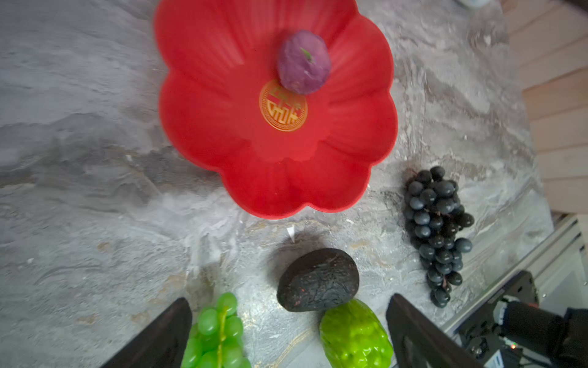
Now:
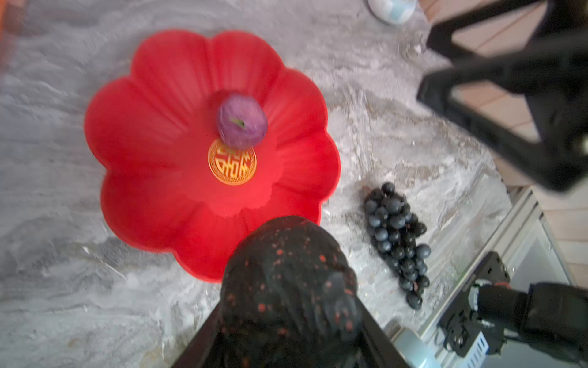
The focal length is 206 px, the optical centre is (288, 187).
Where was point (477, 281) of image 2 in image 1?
[505, 296]
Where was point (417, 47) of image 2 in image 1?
[487, 38]
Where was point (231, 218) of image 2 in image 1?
[273, 164]
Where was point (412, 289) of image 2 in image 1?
[441, 285]
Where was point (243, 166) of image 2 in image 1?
[292, 115]
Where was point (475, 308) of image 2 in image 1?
[499, 323]
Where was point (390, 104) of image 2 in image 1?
[449, 91]
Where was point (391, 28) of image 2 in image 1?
[464, 10]
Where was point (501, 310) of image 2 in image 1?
[530, 330]
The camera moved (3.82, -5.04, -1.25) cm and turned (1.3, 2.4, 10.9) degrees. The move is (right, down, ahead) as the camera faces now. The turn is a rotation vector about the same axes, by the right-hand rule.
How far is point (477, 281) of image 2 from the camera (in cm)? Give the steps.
Same point in image 1: (505, 296)
Lens distortion: small, but non-square pixels can throw off triangulation
Depth by eye: about 37.6 cm
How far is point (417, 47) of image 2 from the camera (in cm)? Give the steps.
Same point in image 1: (487, 38)
Lens distortion: small, but non-square pixels can throw off triangulation
Depth by eye: about 41.4 cm
